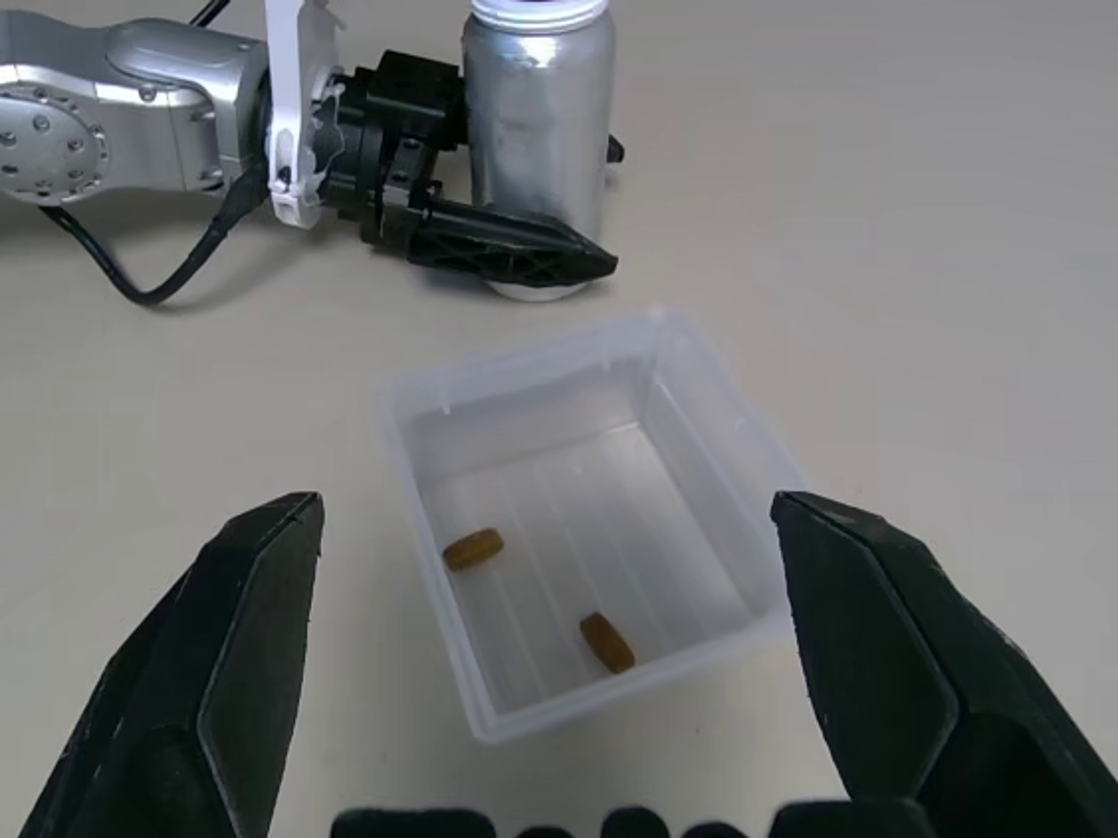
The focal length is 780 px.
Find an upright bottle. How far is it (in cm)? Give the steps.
Pixel: (538, 109)
Edge pixels: (470, 119), (609, 119)
Apparent size = 609 - 470 = 139 px
True size ≈ 4.9 cm
Distance = focal length × true size / apparent size = 780 × 4.9 / 139 = 27.5 cm
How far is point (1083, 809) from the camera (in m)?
0.07
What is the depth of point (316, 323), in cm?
31.3
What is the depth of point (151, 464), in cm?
26.9
